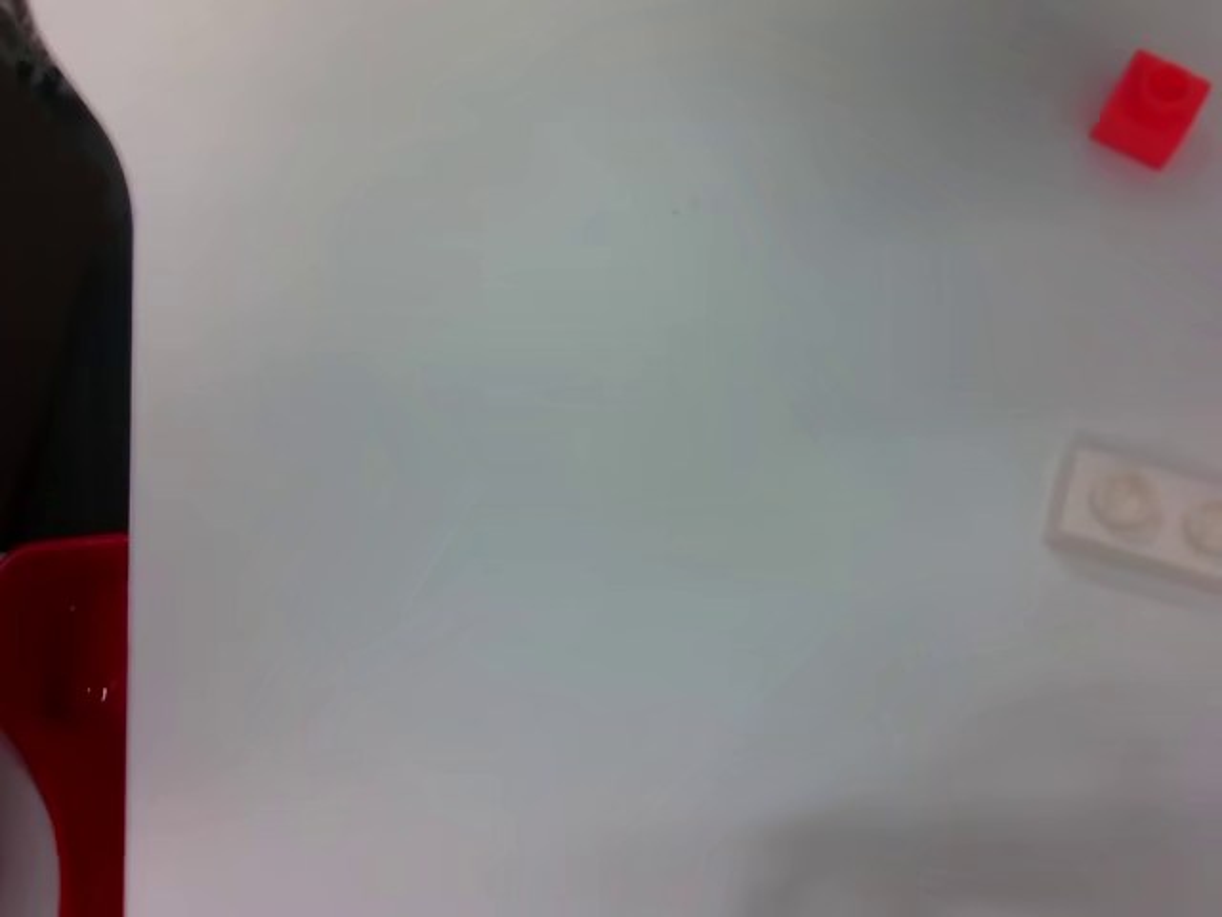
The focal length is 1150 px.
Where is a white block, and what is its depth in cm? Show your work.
Position in the image: (1131, 507)
Opposite edges: (1130, 566), (1159, 457)
Size in the image = sqrt((1159 - 1130)^2 + (566 - 457)^2) = 113 px
Physical size: about 2.0 cm
Depth = focal length * physical size / size in the image = 1150 * 2.0 / 113 = 20.4 cm
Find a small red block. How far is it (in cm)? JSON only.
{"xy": [1152, 109], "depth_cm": 21.5}
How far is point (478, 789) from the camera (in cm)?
19.8
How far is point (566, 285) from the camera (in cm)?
22.0
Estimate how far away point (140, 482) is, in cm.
21.3
